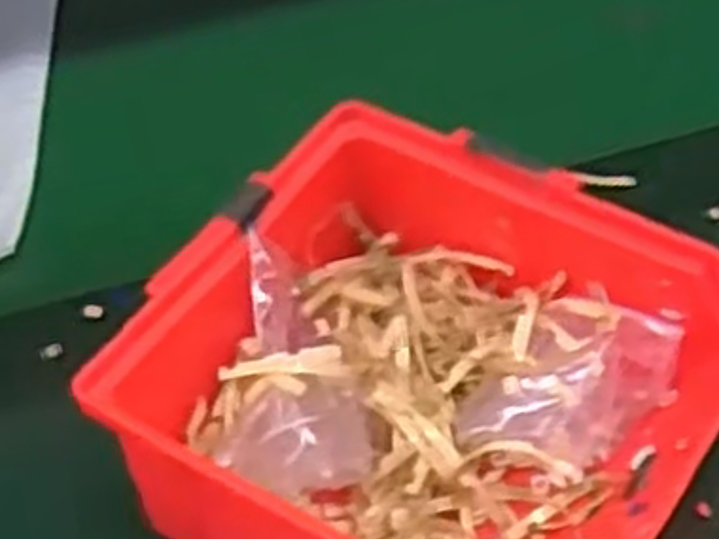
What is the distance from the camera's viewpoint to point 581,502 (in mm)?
338

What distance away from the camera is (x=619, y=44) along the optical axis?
55.7 cm

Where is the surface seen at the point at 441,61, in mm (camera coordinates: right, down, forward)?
(36, -90, 570)

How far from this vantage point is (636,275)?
1.099ft

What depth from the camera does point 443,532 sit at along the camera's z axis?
0.34m

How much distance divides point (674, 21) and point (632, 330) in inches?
9.80

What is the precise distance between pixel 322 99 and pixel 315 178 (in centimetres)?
20.0

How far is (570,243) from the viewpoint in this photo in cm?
34.5

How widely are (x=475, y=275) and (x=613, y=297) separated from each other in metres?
0.05

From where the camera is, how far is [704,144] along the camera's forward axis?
429 mm

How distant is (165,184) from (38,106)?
0.06 meters

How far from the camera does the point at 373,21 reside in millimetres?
589

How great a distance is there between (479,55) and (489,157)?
23.2cm

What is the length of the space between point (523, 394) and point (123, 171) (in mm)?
210

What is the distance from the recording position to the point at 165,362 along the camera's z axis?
1.051ft

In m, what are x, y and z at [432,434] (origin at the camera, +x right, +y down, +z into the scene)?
(0.019, 0.043, 0.335)

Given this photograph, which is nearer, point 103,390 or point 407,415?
point 103,390

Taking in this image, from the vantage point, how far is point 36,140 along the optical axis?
1.569 ft

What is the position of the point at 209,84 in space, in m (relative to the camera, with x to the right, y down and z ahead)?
(-0.062, -0.077, 0.548)
